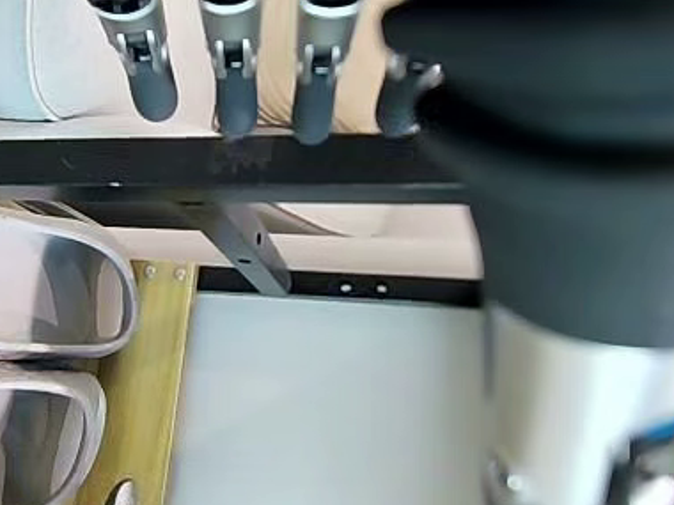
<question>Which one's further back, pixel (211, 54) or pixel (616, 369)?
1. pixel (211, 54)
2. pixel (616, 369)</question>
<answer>1. pixel (211, 54)</answer>
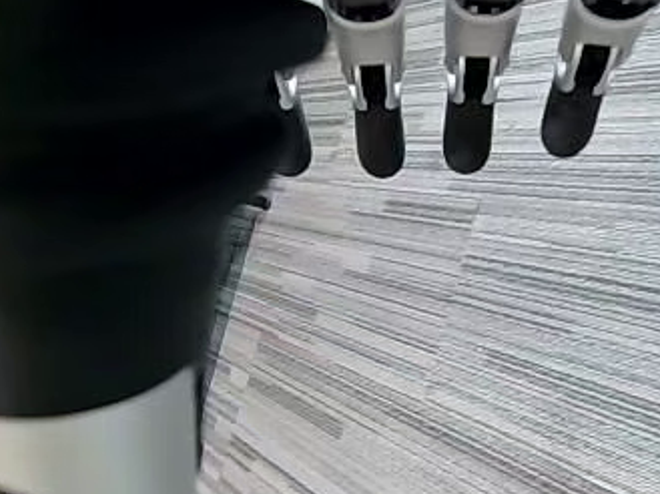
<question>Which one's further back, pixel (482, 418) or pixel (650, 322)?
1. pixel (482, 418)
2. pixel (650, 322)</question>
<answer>1. pixel (482, 418)</answer>
